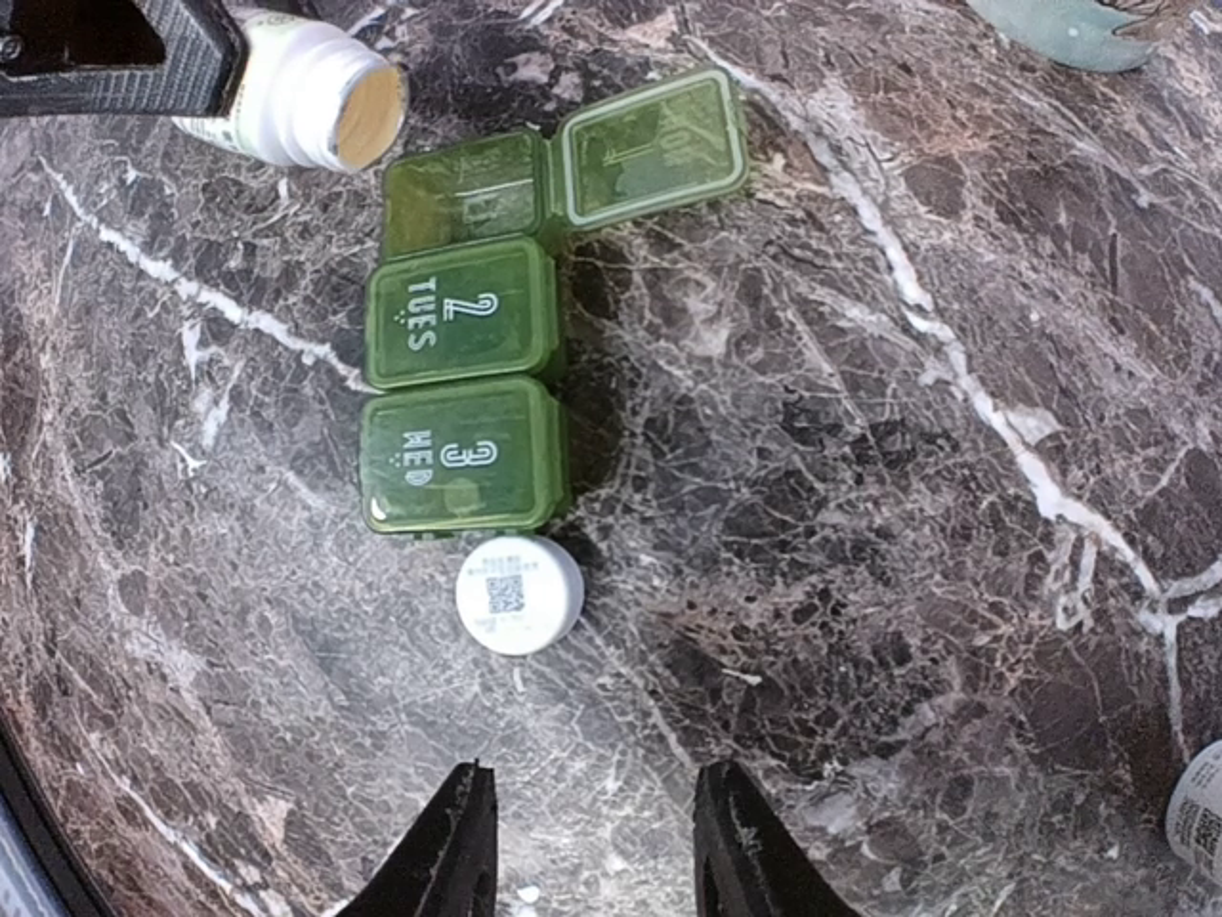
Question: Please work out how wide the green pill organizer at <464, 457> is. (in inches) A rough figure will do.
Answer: 1 inch

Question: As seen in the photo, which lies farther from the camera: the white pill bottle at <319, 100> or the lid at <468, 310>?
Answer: the lid

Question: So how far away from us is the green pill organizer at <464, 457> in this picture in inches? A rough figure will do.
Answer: 5 inches

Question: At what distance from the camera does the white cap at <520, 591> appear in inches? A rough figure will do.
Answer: 5 inches

